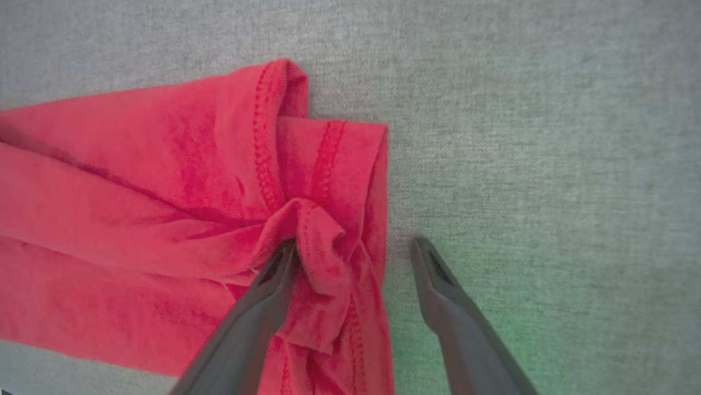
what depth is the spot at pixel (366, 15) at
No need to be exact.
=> 10 cm
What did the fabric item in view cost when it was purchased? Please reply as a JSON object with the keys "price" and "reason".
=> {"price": null, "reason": "The purchase price cannot be determined from the photo."}
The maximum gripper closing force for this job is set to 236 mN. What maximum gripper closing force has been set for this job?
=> 236 mN.
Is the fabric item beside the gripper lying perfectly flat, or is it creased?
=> The fabric item is creased, with several visible folds.
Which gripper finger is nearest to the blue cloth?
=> The cloth is red, not blue; the left finger is nearest.
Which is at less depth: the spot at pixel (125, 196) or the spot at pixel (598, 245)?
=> the spot at pixel (598, 245)
